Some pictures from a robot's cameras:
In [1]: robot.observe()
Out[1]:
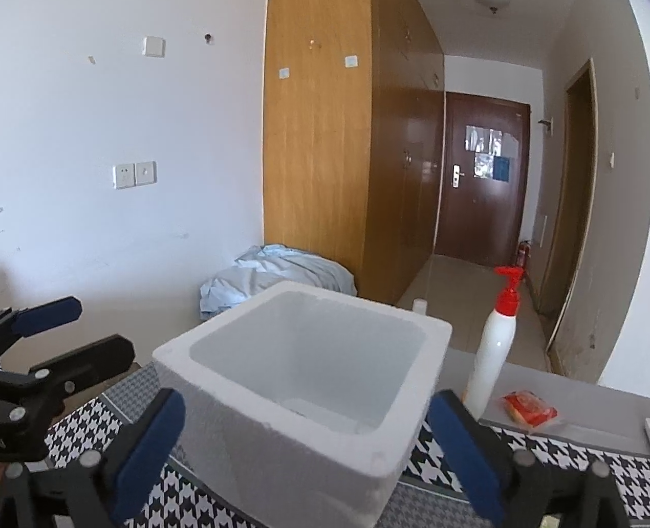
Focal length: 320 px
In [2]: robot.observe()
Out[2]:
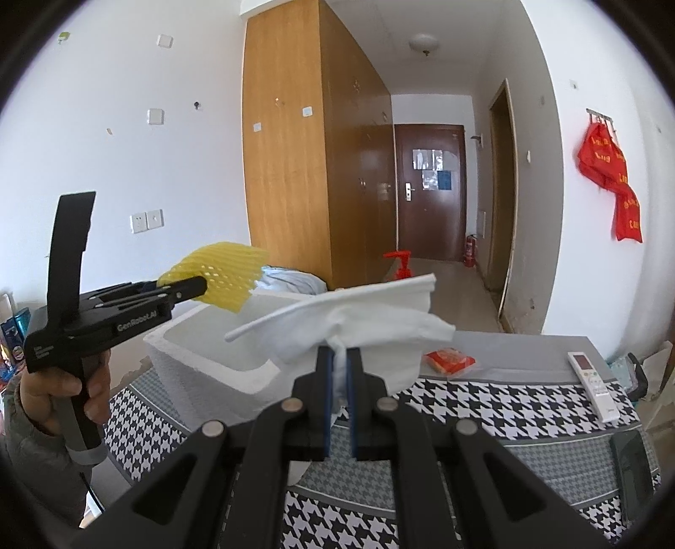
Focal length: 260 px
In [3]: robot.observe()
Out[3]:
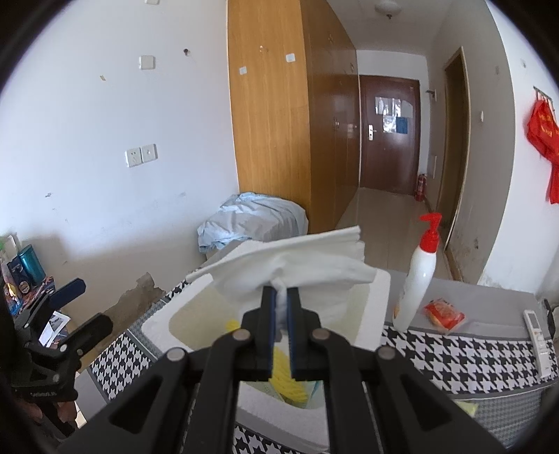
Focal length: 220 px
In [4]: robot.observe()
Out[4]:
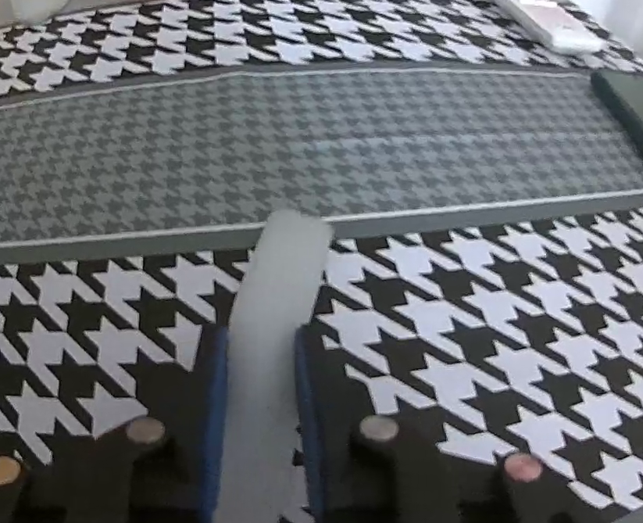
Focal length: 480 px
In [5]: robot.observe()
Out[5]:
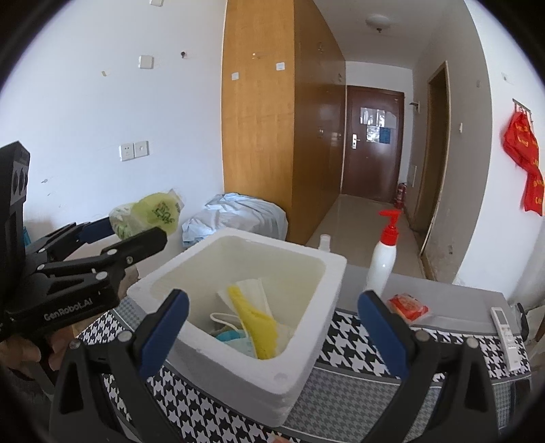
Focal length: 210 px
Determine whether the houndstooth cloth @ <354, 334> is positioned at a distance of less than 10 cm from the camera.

no

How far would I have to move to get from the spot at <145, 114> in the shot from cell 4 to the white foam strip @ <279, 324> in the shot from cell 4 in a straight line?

approximately 13.7 cm

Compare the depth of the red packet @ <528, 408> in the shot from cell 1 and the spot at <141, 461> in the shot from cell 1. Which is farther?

the red packet @ <528, 408> in the shot from cell 1

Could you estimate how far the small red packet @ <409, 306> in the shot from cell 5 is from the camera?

approximately 31.9 cm

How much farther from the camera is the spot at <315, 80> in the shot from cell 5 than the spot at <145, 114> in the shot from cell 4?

121.6 cm

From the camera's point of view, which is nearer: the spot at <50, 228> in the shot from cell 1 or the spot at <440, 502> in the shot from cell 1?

the spot at <440, 502> in the shot from cell 1

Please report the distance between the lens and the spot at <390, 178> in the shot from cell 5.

approximately 319.0 cm

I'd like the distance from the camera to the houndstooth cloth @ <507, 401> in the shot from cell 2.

approximately 30.5 cm

